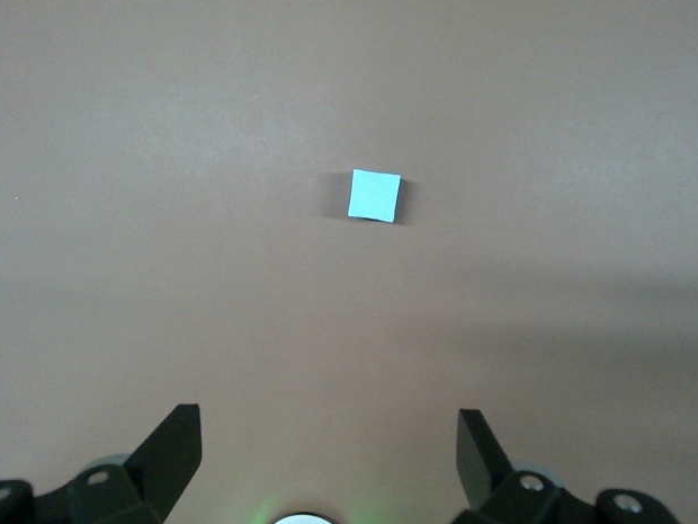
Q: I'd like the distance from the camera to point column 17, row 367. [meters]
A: 0.686 meters
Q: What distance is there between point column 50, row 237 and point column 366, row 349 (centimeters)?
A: 50.0 centimeters
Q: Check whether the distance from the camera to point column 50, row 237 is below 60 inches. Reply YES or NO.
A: YES
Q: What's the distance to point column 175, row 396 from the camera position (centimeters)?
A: 67.7 centimeters
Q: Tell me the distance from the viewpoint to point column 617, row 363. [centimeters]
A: 62.5 centimeters
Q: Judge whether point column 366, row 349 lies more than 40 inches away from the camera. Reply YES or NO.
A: NO
